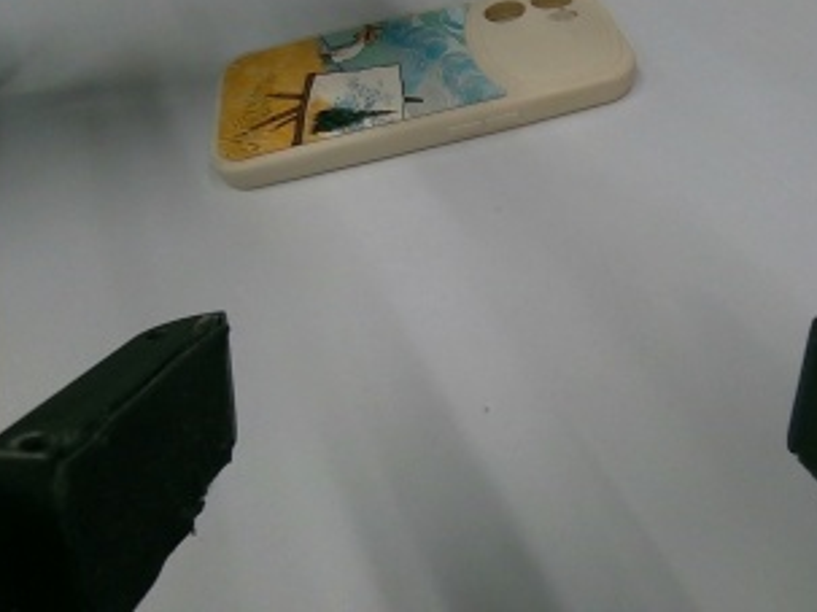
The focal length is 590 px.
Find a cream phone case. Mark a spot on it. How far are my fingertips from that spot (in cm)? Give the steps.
Where the fingertips would meet: pixel (498, 322), depth ≈ 11.2 cm
Cream phone case: pixel (430, 79), depth ≈ 23.2 cm
Forward = object depth − fingertip depth = 23.2 − 11.2 = 12.0 cm
Right of the fingertips ≈ -1.8 cm
Down from the fingertips ≈ -8.9 cm
Distance = √(forward² + right² + down²) = √(12.0² + (-1.8)² + (-8.9)²) = 15.0 cm
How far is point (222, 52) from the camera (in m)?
0.29
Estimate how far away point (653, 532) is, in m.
0.14
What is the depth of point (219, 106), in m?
0.24
